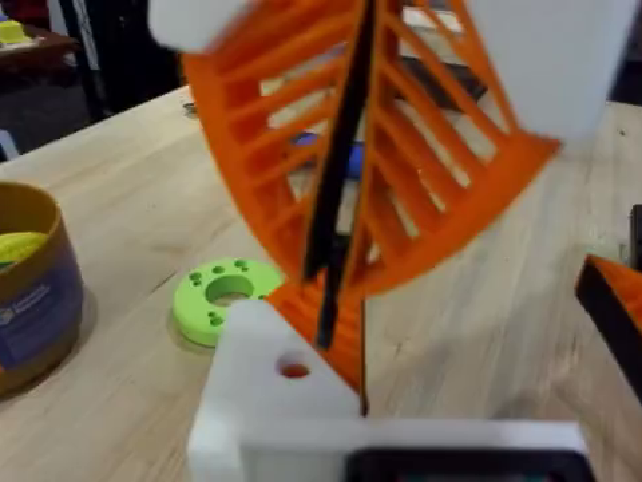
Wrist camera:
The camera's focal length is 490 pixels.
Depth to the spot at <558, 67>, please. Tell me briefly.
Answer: The camera is 9.4 cm from the spot at <558, 67>.
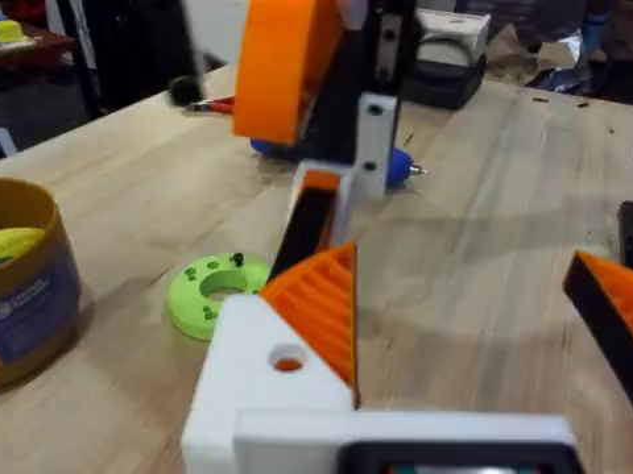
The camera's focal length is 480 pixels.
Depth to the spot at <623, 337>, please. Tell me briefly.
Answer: The camera is 15.5 cm from the spot at <623, 337>.
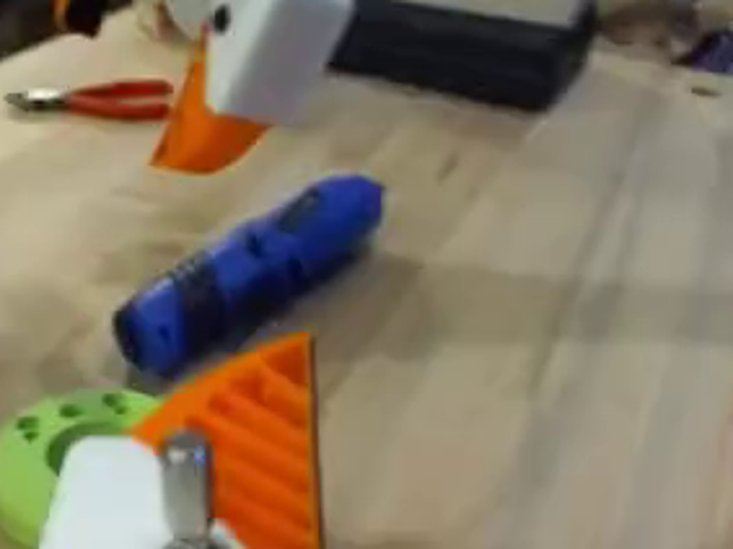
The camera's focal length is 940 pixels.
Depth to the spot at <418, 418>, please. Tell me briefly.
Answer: The camera is 45.4 cm from the spot at <418, 418>.
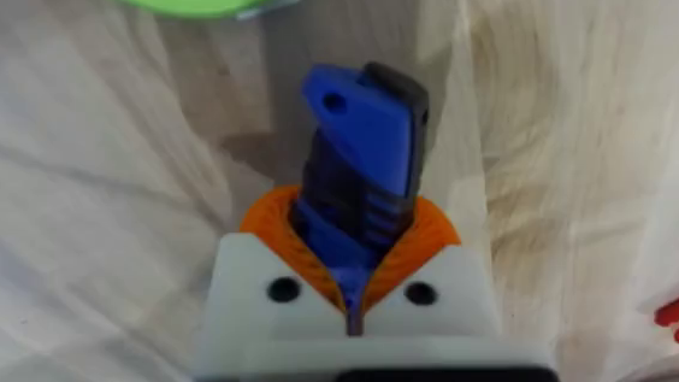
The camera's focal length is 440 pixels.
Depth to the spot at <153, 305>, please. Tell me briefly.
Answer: The camera is 25.8 cm from the spot at <153, 305>.
